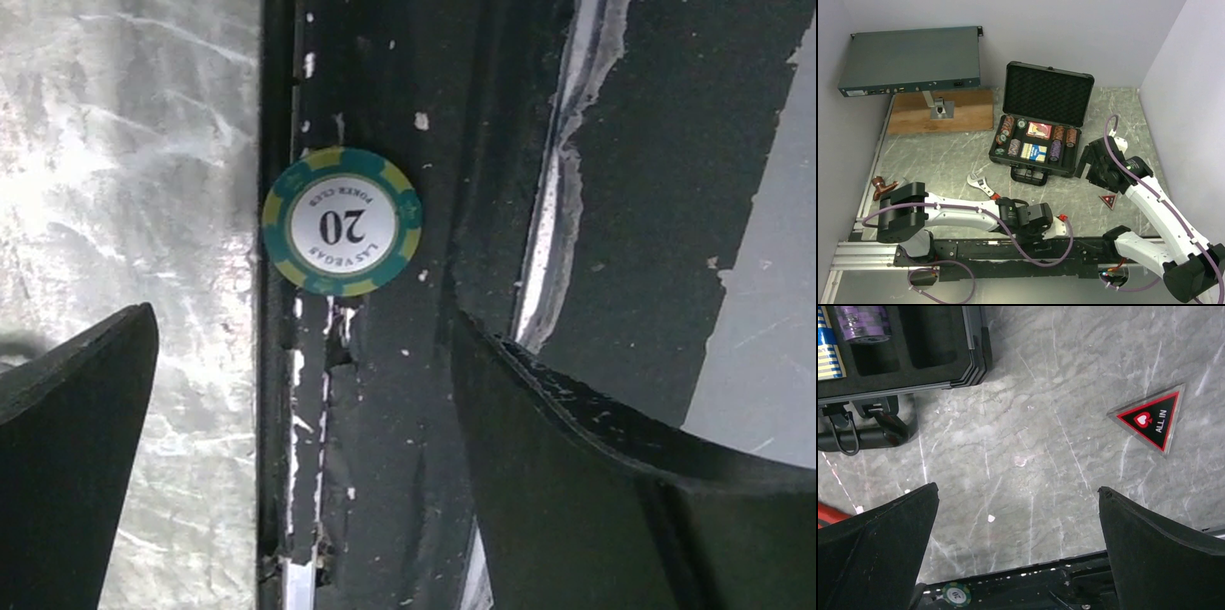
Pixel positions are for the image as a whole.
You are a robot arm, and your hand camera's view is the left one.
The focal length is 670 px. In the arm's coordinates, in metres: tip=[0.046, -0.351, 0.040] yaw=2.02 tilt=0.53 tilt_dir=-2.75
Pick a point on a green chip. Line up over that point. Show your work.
Green chip: at (340, 223)
Going straight down, the gripper lands at: (302, 277)
Offset right in the picture ≈ 0.010 m
Offset up in the picture ≈ 0.015 m
Picture right, in the arm's axes = (cos(yaw), sin(yaw)) = (cos(2.02), sin(2.02)) = (-0.434, 0.901)
Picture up, in the arm's axes = (-sin(yaw), cos(yaw)) = (-0.901, -0.434)
Move = offset right × picture right + offset up × picture up = 0.010 × (-0.434, 0.901) + 0.015 × (-0.901, -0.434) = (-0.018, 0.003) m
Goal = tip + move = (0.046, -0.351) + (-0.018, 0.003) = (0.028, -0.348) m
Distance to move = √((-0.018)² + 0.003²) = 0.018 m
Lined up before the move (within 0.02 m)? 0.018 < 0.02, so yes
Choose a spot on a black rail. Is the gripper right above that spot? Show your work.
Black rail: at (371, 45)
Going straight down, the gripper lands at: (302, 277)
Offset right in the picture ≈ 0.016 m
Offset up in the picture ≈ 0.059 m
Picture right, in the arm's axes = (cos(yaw), sin(yaw)) = (cos(2.02), sin(2.02)) = (-0.434, 0.901)
Picture up, in the arm's axes = (-sin(yaw), cos(yaw)) = (-0.901, -0.434)
Move = offset right × picture right + offset up × picture up = 0.016 × (-0.434, 0.901) + 0.059 × (-0.901, -0.434) = (-0.060, -0.011) m
Goal = tip + move = (0.046, -0.351) + (-0.060, -0.011) = (-0.014, -0.362) m
Distance to move = √((-0.060)² + (-0.011)²) = 0.061 m
Lined up (within 0.02 m)? 0.061 ≥ 0.02, so no
